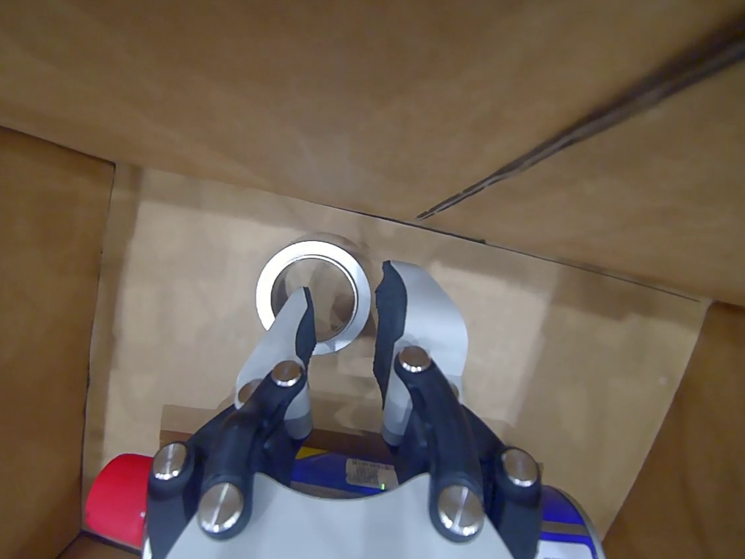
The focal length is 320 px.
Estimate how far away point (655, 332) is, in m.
0.139
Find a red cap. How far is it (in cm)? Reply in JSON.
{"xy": [114, 500], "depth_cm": 11.5}
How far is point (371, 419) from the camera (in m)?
0.153
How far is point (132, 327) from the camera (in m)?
0.154
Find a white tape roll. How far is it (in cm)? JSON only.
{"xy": [285, 262], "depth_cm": 13.6}
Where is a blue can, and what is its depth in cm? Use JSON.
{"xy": [569, 549], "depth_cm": 10.1}
